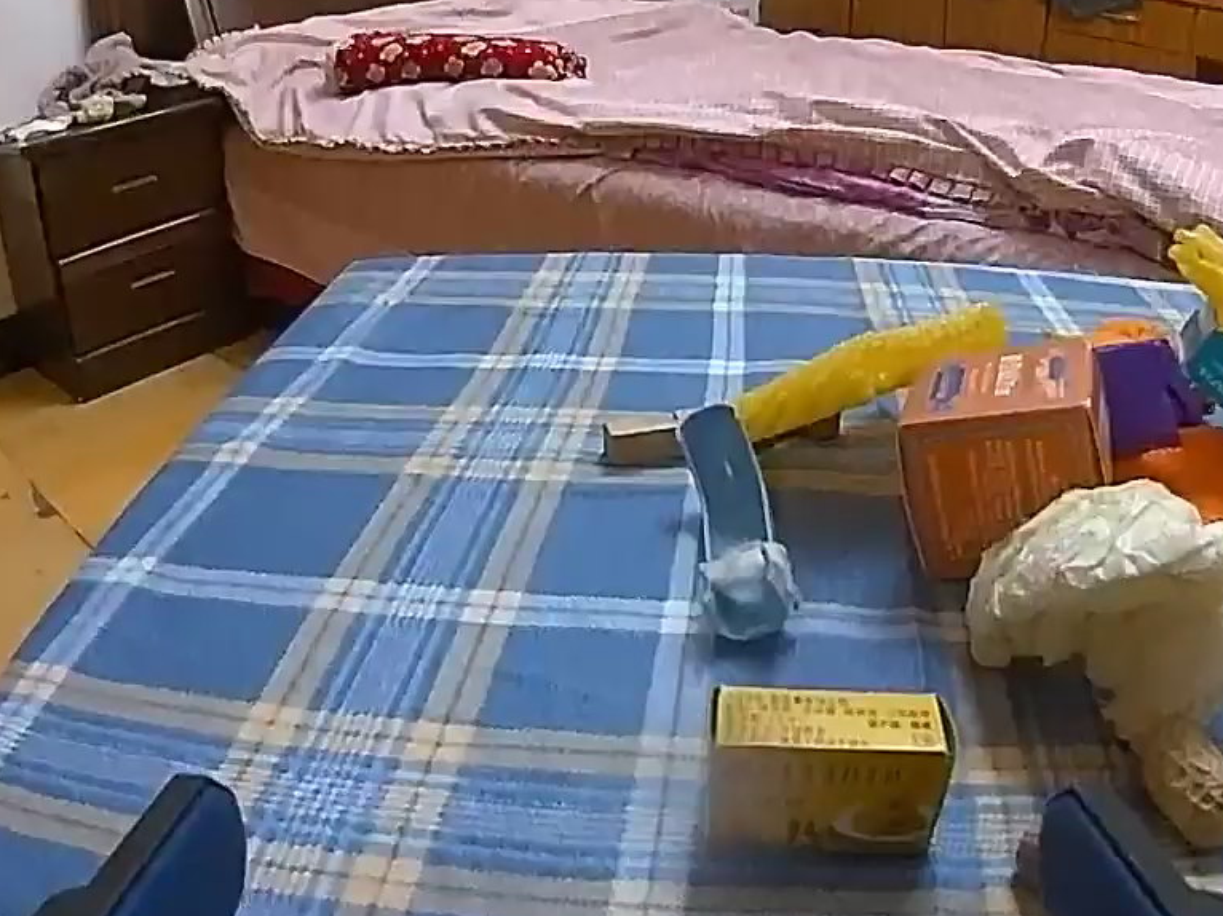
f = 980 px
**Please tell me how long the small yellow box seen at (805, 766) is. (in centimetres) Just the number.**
4.1

